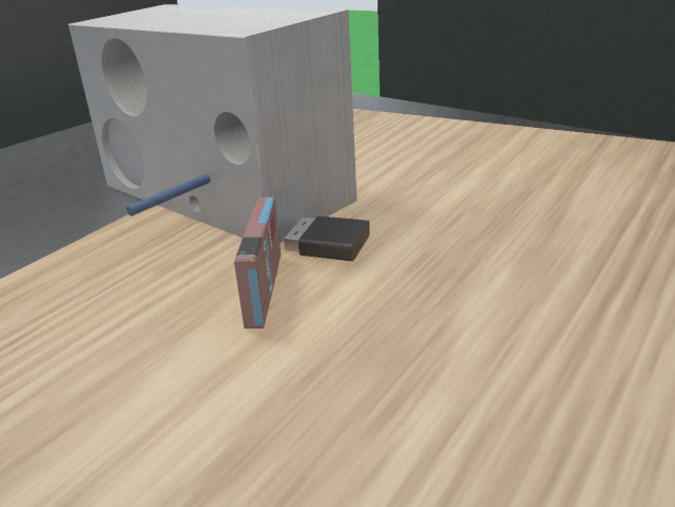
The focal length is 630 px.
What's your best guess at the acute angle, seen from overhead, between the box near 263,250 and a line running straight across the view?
88°.
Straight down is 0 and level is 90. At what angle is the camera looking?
61°.
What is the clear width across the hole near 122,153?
5.0 centimetres.
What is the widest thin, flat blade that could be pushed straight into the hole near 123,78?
4.8 centimetres.
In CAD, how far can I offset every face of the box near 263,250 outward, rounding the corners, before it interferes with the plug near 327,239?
0.5 centimetres.
